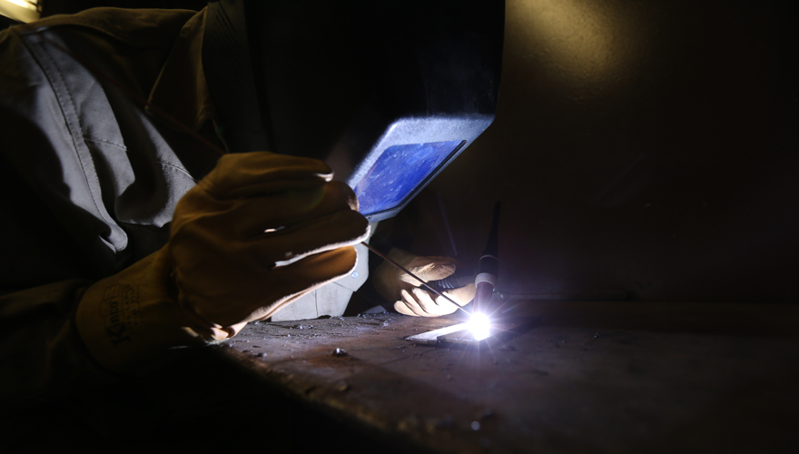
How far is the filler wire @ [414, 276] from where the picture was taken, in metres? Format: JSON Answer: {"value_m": 0.413}
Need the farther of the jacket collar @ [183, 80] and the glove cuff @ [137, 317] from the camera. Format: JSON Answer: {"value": "jacket collar"}
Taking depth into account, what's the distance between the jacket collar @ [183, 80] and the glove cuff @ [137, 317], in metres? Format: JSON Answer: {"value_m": 0.262}
